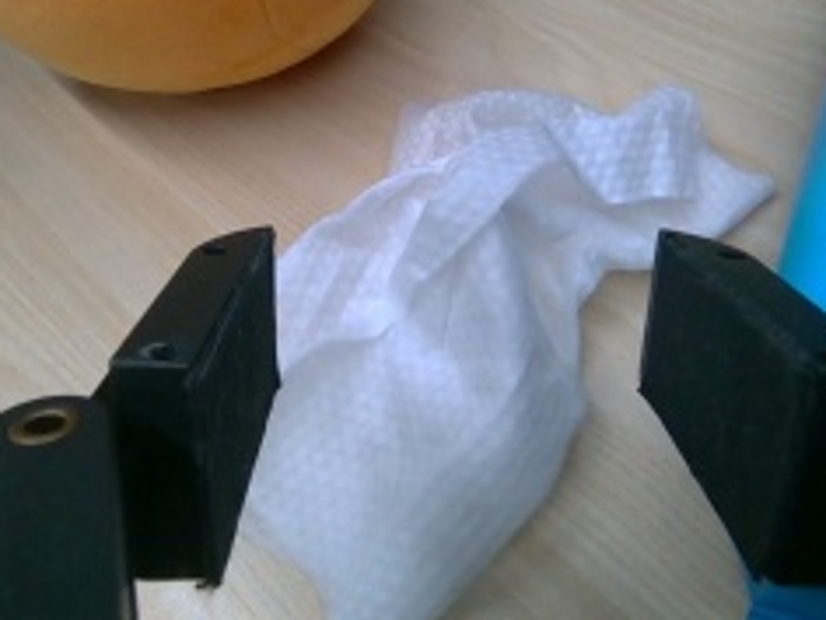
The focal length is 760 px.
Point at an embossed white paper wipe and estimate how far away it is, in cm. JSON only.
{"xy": [435, 281], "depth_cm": 15.6}
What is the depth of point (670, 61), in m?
0.225
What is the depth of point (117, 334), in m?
0.198
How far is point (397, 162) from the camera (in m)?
0.216
